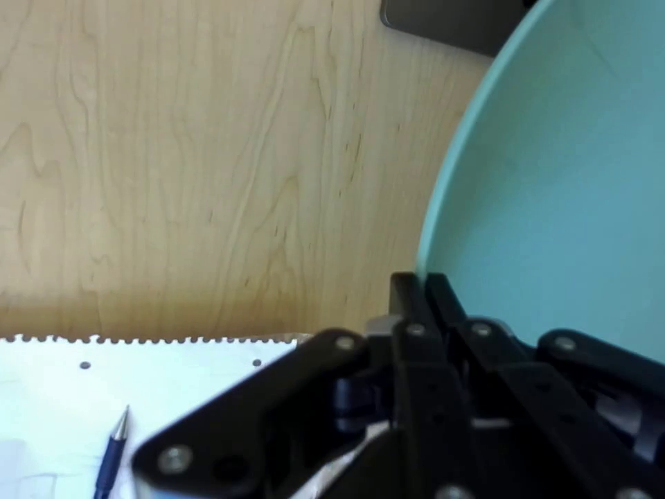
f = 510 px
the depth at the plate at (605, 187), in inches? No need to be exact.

About 8 inches from the camera.

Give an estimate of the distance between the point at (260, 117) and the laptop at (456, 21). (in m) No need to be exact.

approx 0.16 meters

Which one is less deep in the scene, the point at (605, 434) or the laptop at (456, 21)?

The point at (605, 434) is closer.

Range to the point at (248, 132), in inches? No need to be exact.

Roughly 13 inches from the viewpoint.

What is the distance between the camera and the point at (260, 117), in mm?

I'd estimate 328 millimeters.

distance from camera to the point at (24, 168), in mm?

Close to 284 millimeters.

